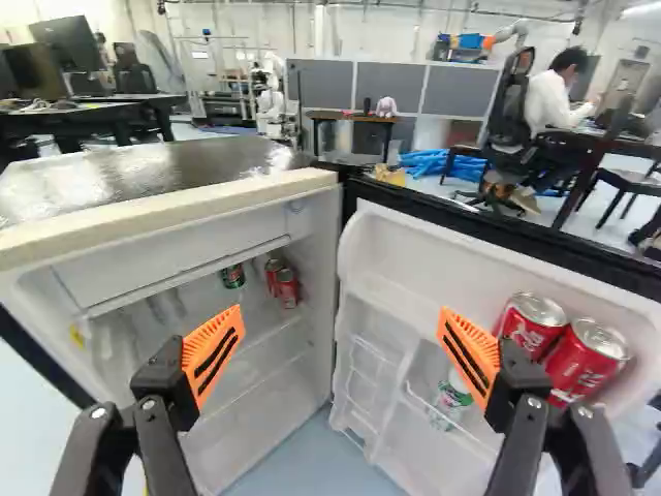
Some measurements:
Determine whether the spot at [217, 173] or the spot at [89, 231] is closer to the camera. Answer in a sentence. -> Weighing the spot at [217, 173] against the spot at [89, 231] for camera distance, the nearer is the spot at [89, 231].
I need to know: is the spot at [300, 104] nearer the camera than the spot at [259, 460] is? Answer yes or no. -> No.
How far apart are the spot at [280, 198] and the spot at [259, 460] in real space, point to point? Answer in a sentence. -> The actual distance between the spot at [280, 198] and the spot at [259, 460] is close to 0.777 meters.
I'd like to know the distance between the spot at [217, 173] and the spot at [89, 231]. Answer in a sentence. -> The Euclidean distance from the spot at [217, 173] to the spot at [89, 231] measures 0.183 meters.
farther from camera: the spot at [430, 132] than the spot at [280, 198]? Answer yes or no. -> Yes.
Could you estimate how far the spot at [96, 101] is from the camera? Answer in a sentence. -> The image puts the spot at [96, 101] at a depth of 1.404 meters.
